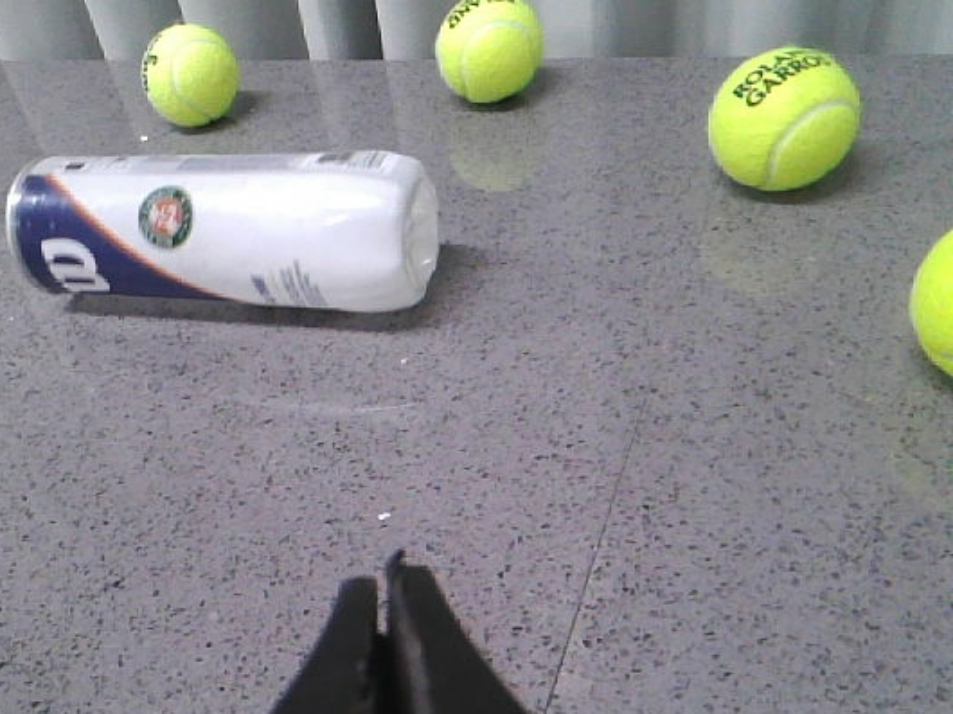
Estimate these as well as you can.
**What is the depth value of the can?**
About 395mm

**Estimate the can's real width, not how big it looks in the image.**
About 68mm

**Give me a length estimate for the can.**
About 212mm

